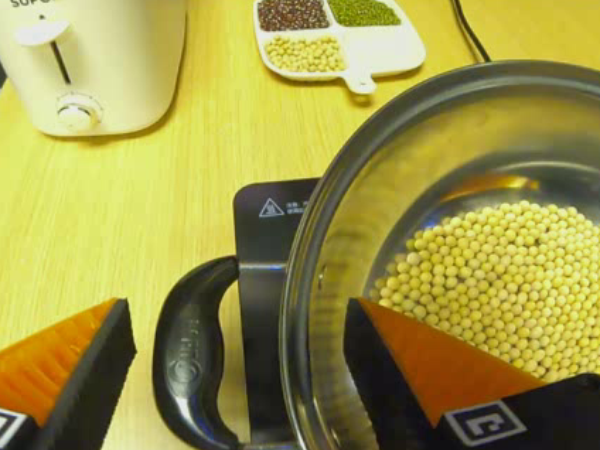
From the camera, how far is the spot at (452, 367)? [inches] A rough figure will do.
around 5 inches
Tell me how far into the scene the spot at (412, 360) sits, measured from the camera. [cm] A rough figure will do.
around 12 centimetres
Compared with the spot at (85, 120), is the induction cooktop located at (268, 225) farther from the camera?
no
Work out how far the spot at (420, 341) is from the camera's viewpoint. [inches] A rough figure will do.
around 5 inches
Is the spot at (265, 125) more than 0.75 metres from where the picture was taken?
no
